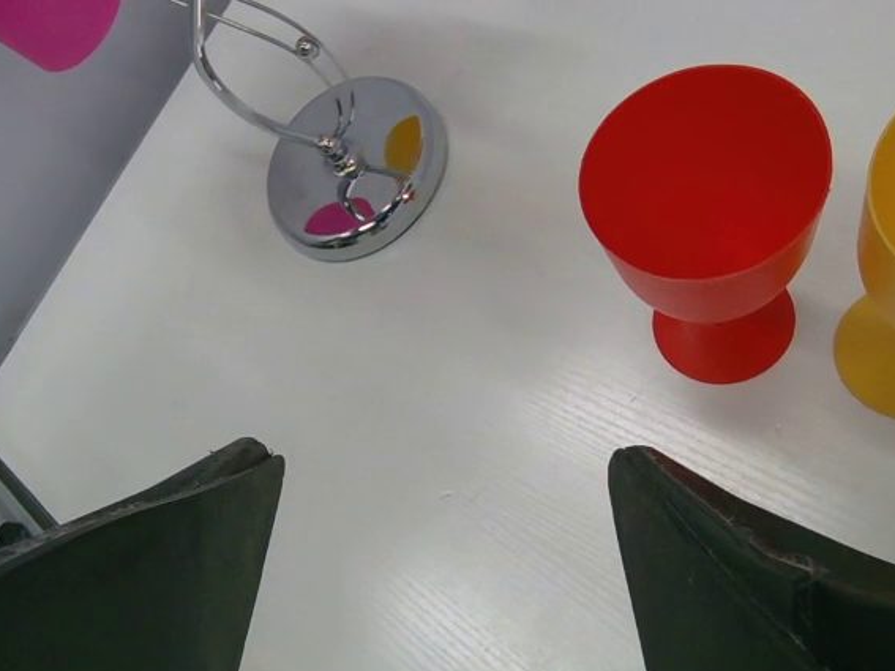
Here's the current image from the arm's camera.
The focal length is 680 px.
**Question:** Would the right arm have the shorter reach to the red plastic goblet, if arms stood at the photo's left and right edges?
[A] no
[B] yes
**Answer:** B

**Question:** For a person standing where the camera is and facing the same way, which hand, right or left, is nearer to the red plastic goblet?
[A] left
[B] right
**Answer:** B

